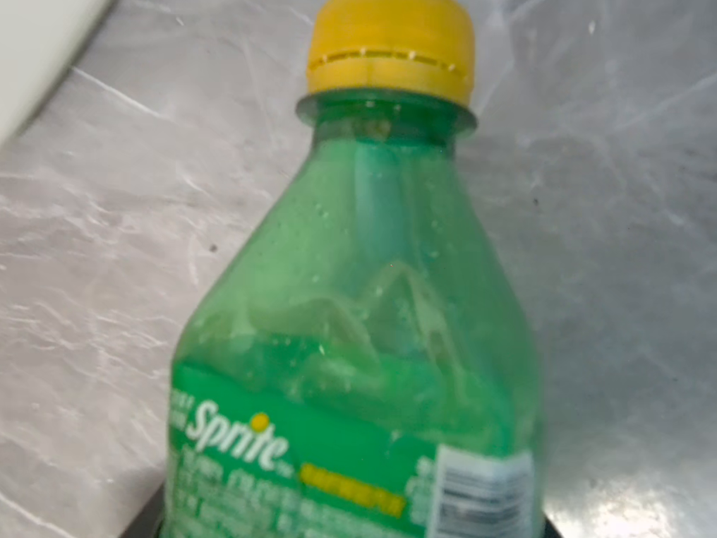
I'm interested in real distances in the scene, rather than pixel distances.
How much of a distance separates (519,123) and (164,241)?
4.64 inches

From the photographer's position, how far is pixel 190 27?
0.152 meters

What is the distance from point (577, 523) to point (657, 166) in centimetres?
8.6

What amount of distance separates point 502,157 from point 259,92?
7.7cm

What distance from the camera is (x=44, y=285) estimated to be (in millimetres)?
176

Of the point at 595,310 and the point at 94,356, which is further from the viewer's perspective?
the point at 94,356

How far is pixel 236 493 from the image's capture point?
0.201ft

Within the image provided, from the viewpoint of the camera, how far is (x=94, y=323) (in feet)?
0.558

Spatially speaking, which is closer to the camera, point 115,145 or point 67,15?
point 67,15

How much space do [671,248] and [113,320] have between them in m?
0.172

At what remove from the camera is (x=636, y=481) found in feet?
0.409

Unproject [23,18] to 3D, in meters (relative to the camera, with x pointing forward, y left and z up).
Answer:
(0.134, 0.102, 0.071)

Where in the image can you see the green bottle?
[360, 339]

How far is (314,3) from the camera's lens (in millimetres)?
140

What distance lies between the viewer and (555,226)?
12.5 cm

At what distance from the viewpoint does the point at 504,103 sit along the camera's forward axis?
4.99 inches

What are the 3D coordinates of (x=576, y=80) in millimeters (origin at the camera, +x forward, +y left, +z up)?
(122, -56, 46)

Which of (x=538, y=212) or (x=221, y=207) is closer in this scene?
(x=538, y=212)
